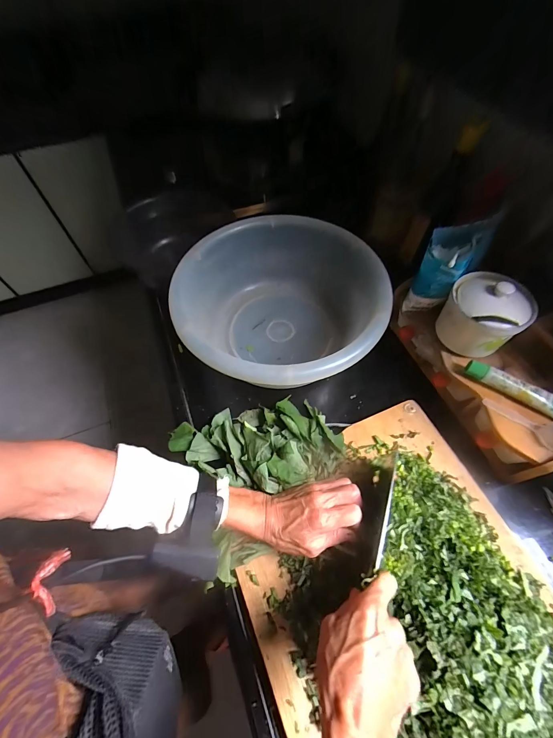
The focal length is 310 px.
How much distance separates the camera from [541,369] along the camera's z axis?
451 mm

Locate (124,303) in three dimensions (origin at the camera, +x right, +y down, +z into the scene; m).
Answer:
(-0.753, -0.325, 1.545)

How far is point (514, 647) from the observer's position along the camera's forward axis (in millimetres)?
296

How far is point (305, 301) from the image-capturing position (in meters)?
0.569

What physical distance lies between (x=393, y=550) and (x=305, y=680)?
159 mm

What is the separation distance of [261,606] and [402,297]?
1.597ft

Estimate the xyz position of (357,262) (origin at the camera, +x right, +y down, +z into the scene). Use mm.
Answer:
(135, -178, 521)

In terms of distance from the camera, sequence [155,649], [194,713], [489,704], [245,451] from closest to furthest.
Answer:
[489,704]
[155,649]
[245,451]
[194,713]

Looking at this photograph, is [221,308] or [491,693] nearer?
[491,693]

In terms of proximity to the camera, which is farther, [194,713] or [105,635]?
[194,713]

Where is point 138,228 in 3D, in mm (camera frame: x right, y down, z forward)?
(-542, -555, 1226)

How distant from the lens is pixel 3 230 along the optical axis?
1.411m

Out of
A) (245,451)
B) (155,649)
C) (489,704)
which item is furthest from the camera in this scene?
(245,451)

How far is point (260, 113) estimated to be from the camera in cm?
62.3

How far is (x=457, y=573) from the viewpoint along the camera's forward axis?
33.5 centimetres

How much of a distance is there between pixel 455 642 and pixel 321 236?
554 mm

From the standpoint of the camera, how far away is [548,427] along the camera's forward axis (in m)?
0.387

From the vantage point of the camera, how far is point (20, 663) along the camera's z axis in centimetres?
22.5

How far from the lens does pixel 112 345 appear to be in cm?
174.4

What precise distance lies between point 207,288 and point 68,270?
140.8 centimetres

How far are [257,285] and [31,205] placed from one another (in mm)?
1360

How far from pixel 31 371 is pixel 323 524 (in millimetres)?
2047

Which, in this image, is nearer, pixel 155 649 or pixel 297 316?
pixel 155 649
